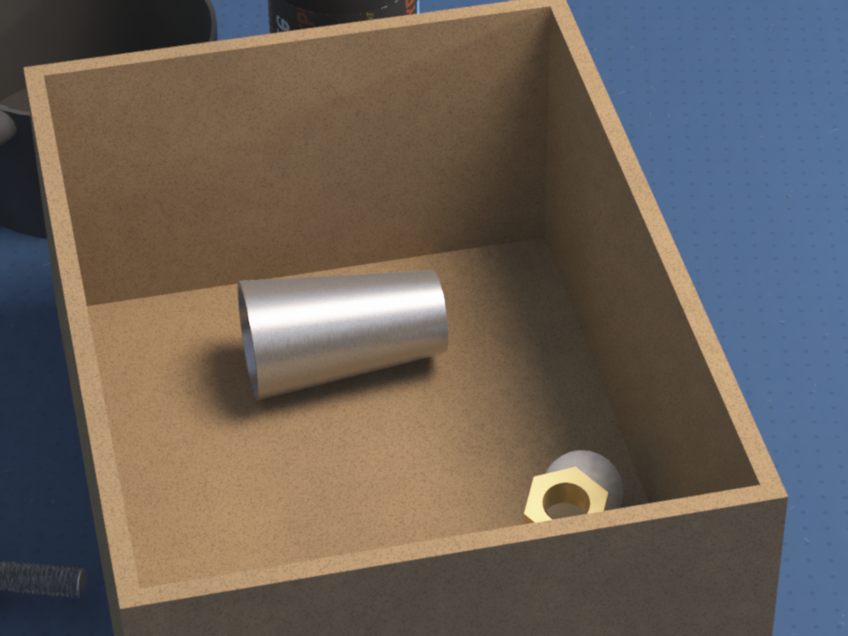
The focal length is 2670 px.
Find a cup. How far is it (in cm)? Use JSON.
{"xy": [337, 327], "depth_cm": 144.9}
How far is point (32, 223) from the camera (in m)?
1.59
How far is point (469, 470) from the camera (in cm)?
144.1
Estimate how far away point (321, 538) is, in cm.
140.5
